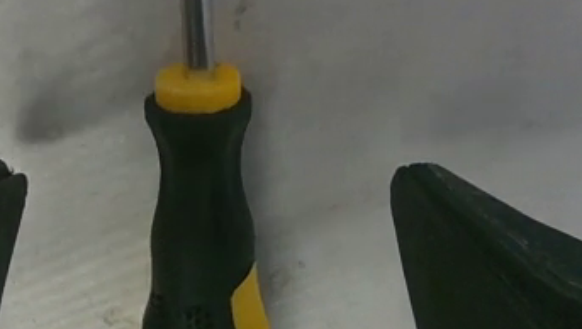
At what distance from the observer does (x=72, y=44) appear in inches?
5.66

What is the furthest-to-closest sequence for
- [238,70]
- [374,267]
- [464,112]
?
[374,267] → [464,112] → [238,70]

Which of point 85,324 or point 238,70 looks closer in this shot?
point 238,70

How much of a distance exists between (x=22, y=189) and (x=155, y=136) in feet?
0.094

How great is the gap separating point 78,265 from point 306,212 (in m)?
0.055

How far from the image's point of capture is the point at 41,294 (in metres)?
0.179

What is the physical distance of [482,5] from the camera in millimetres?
149

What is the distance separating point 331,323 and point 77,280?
0.064 meters

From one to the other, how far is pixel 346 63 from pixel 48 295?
0.092 metres

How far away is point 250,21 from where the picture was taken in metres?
0.146

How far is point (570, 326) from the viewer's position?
79mm

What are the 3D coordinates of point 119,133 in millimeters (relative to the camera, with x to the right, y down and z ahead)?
(-37, -7, 156)

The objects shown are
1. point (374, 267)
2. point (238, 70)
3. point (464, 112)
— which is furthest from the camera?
point (374, 267)

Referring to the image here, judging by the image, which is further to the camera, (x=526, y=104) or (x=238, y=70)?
(x=526, y=104)

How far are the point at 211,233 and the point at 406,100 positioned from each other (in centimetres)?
5.0

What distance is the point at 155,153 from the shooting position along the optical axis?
0.525 feet

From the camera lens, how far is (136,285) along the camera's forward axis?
0.592 feet

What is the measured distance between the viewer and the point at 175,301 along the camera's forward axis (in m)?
0.154

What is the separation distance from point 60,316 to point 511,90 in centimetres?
11.9

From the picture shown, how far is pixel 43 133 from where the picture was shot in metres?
0.154

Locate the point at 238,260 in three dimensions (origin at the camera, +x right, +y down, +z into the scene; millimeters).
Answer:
(-11, 19, 153)

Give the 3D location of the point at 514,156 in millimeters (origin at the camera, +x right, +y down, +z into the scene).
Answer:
(50, -2, 171)

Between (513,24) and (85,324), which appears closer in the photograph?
(513,24)
